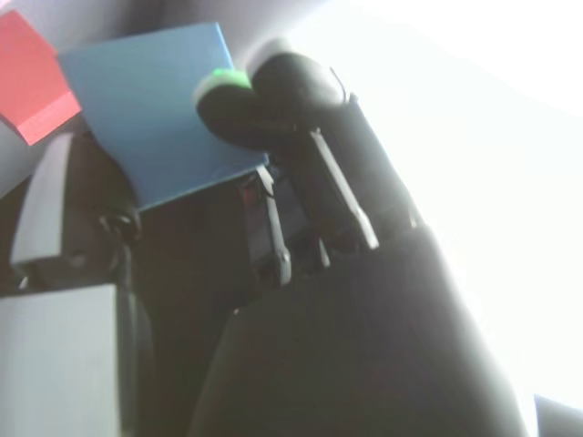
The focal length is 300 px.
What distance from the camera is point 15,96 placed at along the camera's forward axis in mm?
225

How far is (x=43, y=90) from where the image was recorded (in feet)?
0.778

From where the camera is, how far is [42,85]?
23.6cm
